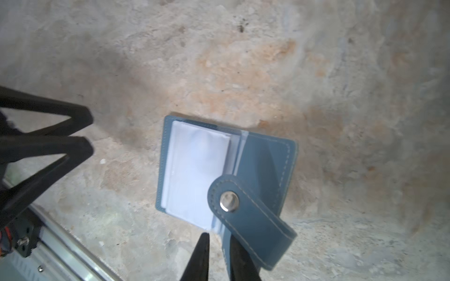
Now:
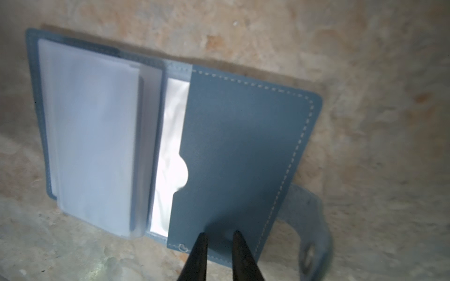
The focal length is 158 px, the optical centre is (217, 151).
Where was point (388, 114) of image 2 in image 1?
[354, 174]
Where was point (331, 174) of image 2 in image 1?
[323, 202]
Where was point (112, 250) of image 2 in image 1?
[174, 234]
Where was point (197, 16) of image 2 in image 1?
[255, 110]
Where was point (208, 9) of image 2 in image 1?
[262, 107]
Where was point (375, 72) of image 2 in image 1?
[346, 151]
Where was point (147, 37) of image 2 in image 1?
[226, 114]
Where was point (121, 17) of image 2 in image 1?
[214, 102]
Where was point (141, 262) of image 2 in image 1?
[194, 245]
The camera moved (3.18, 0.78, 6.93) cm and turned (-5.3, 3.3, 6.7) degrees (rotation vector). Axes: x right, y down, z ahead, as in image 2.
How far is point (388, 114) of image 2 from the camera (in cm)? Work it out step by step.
Same point in image 1: (354, 174)
Lens distortion: small
Without the rotation = (354, 174) rotated by (5.3, -3.3, -6.7) degrees = (339, 144)
Disparity in x = 339 − 388 = -49 px
Pixels from centre = 339 − 217 = 122 px
Depth = (focal length × move right − pixels from centre × move ahead) ÷ disparity = (158 × 3.18 − 122 × 6.93) ÷ (-49) = (502.44 − 845.46) ÷ (-49) = -343.02 ÷ (-49) = 7.0 cm
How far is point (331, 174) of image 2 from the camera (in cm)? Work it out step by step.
Same point in image 1: (323, 202)
Lens distortion: small
Without the rotation = (323, 202) rotated by (5.3, -3.3, -6.7) degrees = (312, 173)
Disparity in x = 312 − 331 = -19 px
Pixels from centre = 312 − 217 = 95 px
Depth = (focal length × move right − pixels from centre × move ahead) ÷ disparity = (158 × 3.18 − 95 × 6.93) ÷ (-19) = (502.44 − 658.35) ÷ (-19) = -155.91 ÷ (-19) = 8.2 cm
